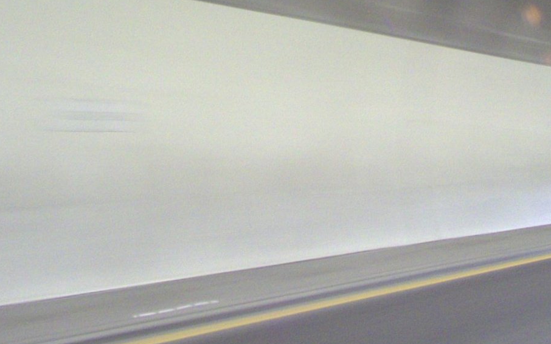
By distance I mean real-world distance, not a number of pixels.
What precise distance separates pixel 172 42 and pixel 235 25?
815 mm

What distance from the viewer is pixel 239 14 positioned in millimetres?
7022

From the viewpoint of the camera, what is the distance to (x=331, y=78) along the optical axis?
26.7 ft

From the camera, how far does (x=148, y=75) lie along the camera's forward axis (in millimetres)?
6559

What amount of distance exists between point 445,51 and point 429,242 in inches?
113

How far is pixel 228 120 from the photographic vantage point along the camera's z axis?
23.8ft

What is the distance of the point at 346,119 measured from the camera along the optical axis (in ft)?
27.5

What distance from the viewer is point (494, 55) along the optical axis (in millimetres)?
10079

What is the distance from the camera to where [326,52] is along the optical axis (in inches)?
312

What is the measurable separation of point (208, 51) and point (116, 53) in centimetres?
108

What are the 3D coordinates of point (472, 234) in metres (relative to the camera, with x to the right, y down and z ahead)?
(3.26, 0.99, 9.84)

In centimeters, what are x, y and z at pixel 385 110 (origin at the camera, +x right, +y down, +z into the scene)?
(165, -89, 888)

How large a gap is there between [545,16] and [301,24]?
5.40 metres

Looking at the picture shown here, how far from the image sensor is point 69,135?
6.15 m

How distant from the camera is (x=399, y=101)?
354 inches

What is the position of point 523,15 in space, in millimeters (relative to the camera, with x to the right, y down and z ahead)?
(4272, -2590, 10054)

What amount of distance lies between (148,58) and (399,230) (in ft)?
14.5
